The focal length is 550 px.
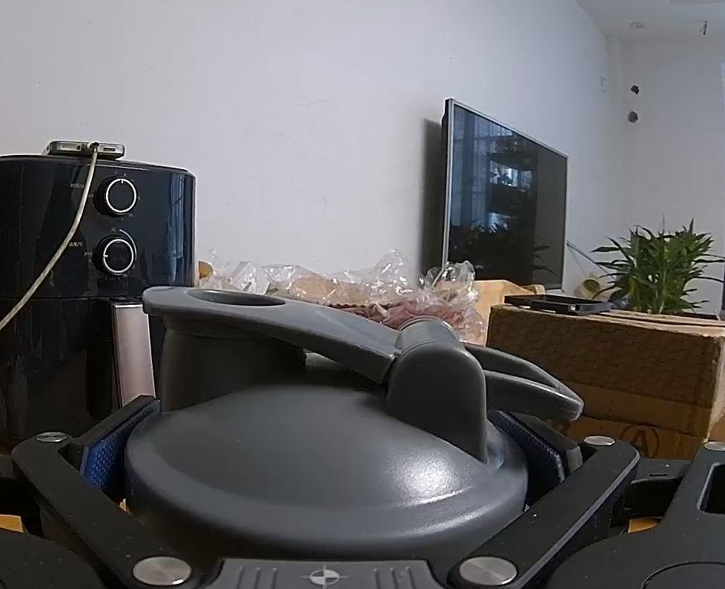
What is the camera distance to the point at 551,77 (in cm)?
226.1

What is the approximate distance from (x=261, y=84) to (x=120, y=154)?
0.714 metres

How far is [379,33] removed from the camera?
54.84 inches

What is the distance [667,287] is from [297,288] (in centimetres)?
157.7

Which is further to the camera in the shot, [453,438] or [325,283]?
[325,283]

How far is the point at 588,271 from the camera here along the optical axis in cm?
265.3

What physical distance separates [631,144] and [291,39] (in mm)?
2573

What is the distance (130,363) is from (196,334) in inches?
15.06

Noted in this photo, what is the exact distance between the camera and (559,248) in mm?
2250

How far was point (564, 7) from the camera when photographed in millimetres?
2370

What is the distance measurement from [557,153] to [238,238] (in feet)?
5.123

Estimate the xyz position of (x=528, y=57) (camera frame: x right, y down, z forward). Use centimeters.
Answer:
(70.3, -97.2, 206.8)

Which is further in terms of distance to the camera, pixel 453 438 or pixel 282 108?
pixel 282 108

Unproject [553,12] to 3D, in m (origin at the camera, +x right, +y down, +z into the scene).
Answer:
(0.926, -1.318, 2.261)

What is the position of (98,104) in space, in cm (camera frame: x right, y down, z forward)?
(-46.7, -33.8, 86.1)

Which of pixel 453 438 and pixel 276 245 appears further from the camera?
pixel 276 245

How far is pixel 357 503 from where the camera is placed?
0.084 metres

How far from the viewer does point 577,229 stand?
2.560 meters

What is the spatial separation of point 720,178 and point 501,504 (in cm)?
342.4

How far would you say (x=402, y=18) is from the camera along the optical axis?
145.7 cm

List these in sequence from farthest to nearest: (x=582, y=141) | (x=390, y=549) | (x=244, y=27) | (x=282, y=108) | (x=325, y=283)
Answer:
(x=582, y=141) > (x=282, y=108) > (x=244, y=27) > (x=325, y=283) > (x=390, y=549)

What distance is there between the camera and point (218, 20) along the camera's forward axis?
102.2 cm

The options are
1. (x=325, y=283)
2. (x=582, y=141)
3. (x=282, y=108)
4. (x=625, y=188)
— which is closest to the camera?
(x=325, y=283)
